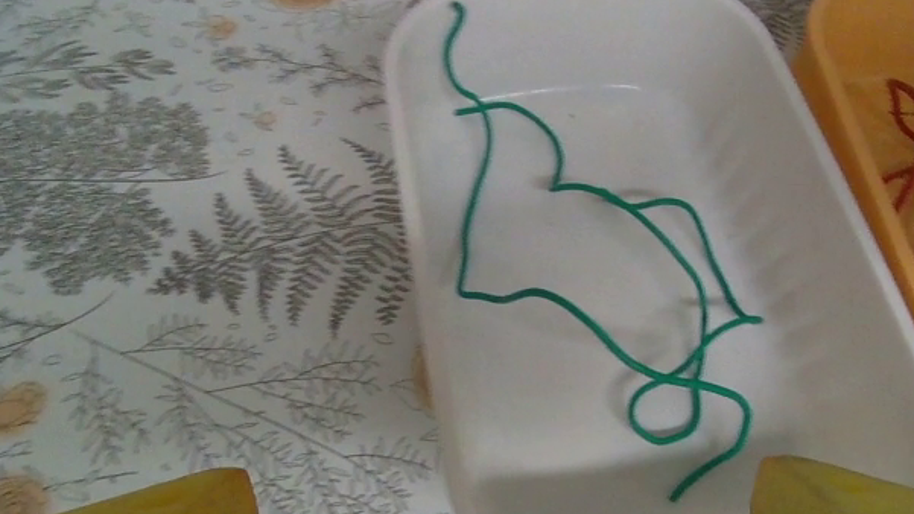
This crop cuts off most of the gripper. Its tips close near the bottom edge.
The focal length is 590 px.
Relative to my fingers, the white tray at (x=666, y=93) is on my right.
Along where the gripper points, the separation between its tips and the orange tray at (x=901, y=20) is 24.7 cm.
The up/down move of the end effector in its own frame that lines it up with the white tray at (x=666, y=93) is 2.5 cm up.
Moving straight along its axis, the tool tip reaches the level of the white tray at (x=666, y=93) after 24.1 cm.
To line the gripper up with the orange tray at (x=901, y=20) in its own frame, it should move 20.0 cm to the right and 5.9 cm up.
